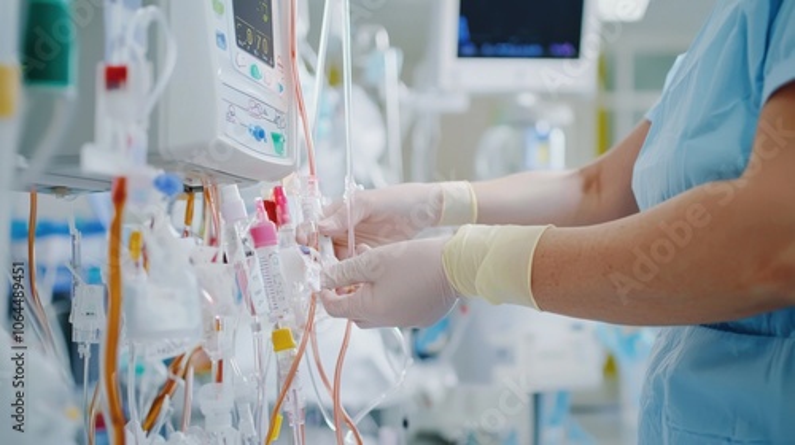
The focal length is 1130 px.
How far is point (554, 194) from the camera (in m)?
1.549
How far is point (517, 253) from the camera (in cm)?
116.7
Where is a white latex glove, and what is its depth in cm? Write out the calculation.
Location: (398, 213)
Edge pixels: (320, 229), (474, 197)
Size in the image = √((474 - 320)² + (229 - 197)²) = 157 px
Physical size ≈ 20.6 cm
Depth = focal length × physical size / size in the image = 1130 × 20.6 / 157 = 148.3 cm
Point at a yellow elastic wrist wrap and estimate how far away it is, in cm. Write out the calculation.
Location: (493, 263)
Edge pixels: (442, 259), (531, 264)
Size in the image = √((531 - 442)² + (264 - 259)²) = 89 px
Physical size ≈ 9.4 cm
Depth = focal length × physical size / size in the image = 1130 × 9.4 / 89 = 119.3 cm
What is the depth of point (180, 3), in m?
1.075
